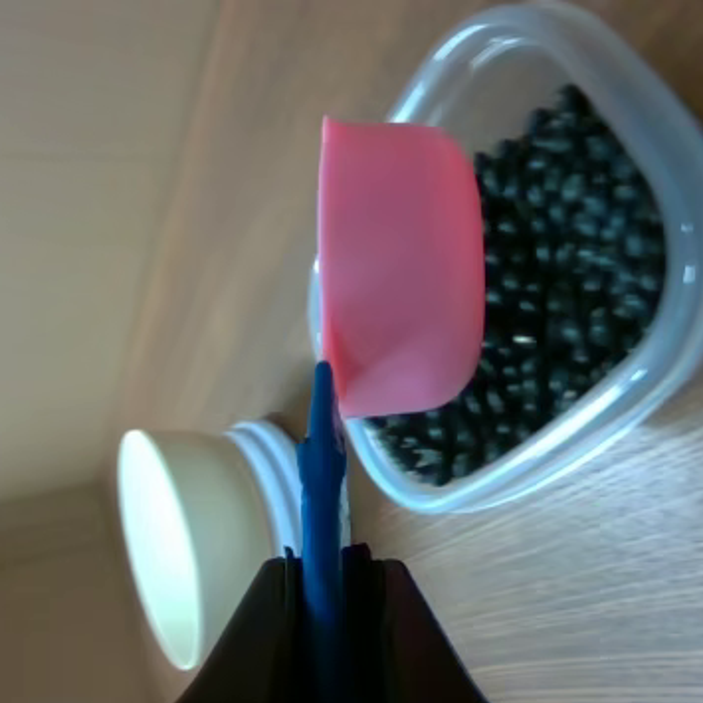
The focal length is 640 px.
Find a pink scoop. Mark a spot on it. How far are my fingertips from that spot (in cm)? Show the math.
Where the fingertips would meet: at (338, 591), depth ≈ 9.5 cm
Pink scoop: at (401, 218), depth ≈ 13.0 cm
Forward = object depth - fingertip depth = 13.0 - 9.5 = 3.5 cm
Right of the fingertips ≈ 1.3 cm
Down from the fingertips ≈ -6.2 cm
Total distance = √(forward² + right² + down²) = √(3.5² + 1.3² + (-6.2)²) = 7.2 cm
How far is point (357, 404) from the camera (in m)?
0.136
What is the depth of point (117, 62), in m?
0.481
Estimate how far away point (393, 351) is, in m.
0.130
